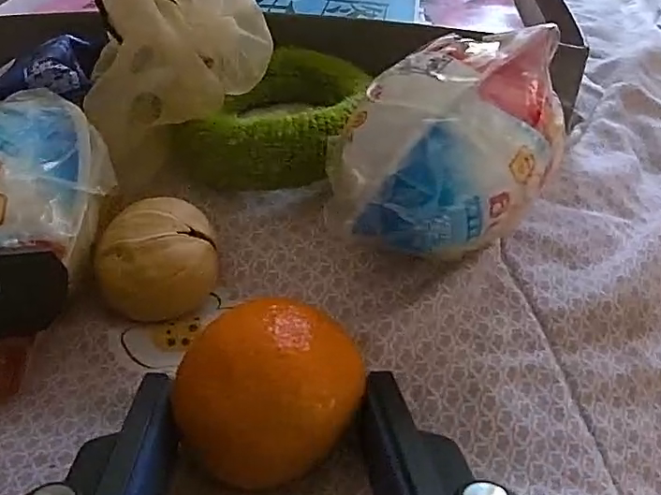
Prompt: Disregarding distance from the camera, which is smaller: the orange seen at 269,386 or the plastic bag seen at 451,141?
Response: The orange.

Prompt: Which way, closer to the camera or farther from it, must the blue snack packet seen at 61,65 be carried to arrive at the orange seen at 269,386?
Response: Closer.

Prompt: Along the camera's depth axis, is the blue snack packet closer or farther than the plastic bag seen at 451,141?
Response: Farther.

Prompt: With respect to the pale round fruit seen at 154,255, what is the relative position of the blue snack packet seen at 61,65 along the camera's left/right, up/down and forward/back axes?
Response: Left: 0.041 meters; up: 0.061 meters; forward: 0.037 meters.

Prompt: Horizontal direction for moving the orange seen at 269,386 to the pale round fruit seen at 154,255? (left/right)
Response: Left.

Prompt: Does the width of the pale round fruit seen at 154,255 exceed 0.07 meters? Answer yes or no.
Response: No.

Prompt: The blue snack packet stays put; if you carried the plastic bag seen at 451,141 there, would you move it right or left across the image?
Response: Left.

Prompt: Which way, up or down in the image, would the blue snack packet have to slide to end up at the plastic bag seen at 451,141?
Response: Down.

